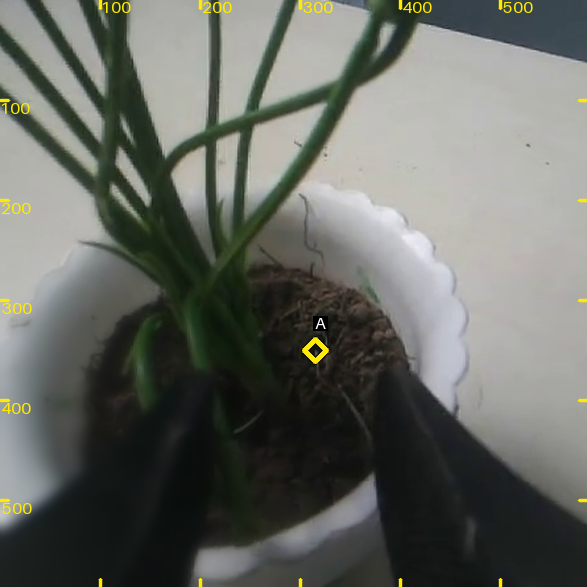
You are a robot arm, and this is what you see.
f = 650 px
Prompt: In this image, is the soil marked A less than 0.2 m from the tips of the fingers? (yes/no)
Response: yes

